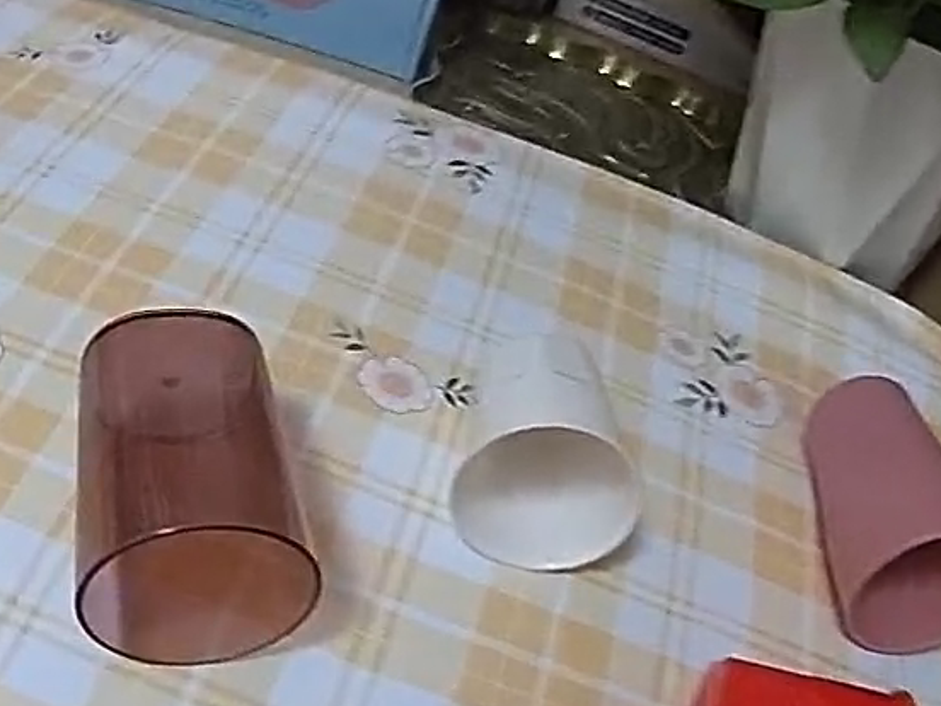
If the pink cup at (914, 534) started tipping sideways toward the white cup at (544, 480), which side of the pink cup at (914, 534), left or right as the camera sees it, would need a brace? left
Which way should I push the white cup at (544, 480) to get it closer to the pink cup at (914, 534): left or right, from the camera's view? right
